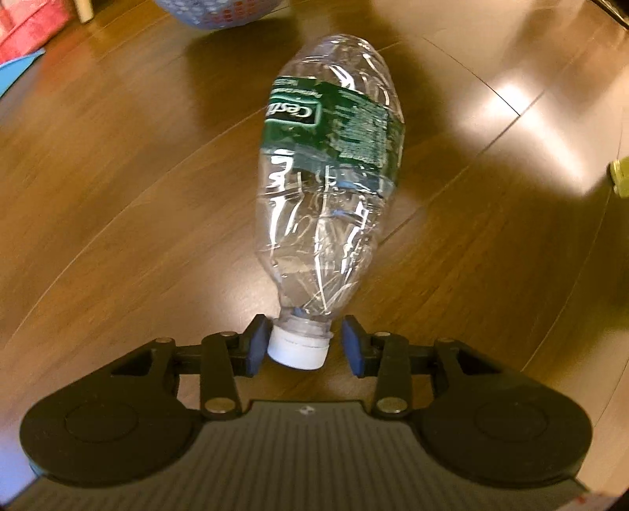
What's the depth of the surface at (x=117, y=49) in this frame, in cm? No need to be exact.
24 cm
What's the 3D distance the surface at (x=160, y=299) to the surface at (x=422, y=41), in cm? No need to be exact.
32 cm
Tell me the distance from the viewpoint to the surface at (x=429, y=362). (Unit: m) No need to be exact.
0.09 m
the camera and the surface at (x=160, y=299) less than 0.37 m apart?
yes
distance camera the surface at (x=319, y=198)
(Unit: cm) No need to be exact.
12 cm
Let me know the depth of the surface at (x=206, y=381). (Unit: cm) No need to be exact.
7 cm
